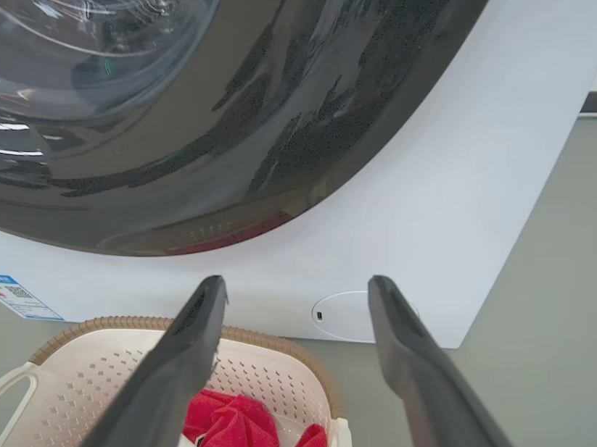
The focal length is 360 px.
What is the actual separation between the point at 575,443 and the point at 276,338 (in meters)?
0.324

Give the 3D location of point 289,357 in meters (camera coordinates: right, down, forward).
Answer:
(-0.007, 0.115, 0.303)

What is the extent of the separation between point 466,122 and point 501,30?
4.7cm

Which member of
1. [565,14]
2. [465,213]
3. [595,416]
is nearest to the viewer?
[565,14]

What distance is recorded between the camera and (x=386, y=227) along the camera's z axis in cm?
25.6

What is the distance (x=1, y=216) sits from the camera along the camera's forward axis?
26.0 cm

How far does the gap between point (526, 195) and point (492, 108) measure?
72 mm

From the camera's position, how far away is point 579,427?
355 millimetres

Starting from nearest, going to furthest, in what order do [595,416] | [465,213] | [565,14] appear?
[565,14], [465,213], [595,416]

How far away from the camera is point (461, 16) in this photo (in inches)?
4.65

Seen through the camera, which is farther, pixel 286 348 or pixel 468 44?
pixel 286 348

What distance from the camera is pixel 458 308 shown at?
1.086ft

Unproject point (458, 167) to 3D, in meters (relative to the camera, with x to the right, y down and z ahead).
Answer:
(0.093, -0.032, 0.207)

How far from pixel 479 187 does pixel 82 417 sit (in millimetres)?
416

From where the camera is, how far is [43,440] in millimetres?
313

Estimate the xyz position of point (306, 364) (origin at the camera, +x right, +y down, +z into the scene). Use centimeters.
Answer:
(0.7, 11.8, 29.7)

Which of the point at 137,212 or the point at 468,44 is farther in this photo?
the point at 137,212

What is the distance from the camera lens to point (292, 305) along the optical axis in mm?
358

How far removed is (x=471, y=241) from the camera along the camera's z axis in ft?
0.842

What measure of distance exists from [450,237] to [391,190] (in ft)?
0.221

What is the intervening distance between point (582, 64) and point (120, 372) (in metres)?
0.445

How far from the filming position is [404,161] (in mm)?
207

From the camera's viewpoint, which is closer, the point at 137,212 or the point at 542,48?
the point at 542,48
